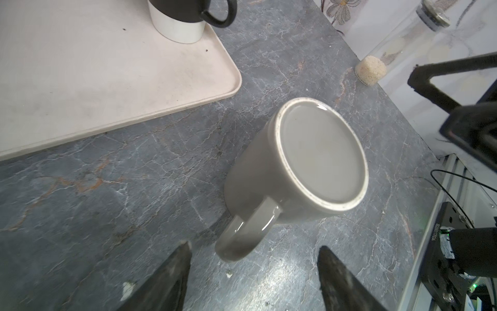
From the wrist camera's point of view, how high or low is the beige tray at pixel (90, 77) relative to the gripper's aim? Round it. 7 centimetres up
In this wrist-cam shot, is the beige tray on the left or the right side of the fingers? left
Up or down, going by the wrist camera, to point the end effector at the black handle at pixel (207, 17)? up
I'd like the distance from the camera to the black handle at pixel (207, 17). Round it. about 22 centimetres
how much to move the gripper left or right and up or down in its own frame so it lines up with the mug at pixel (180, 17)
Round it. 9 centimetres left, 13 centimetres up
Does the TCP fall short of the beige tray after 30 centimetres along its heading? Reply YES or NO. NO
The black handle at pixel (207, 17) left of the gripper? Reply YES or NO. YES
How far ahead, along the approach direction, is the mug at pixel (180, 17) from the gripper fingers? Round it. about 20 centimetres
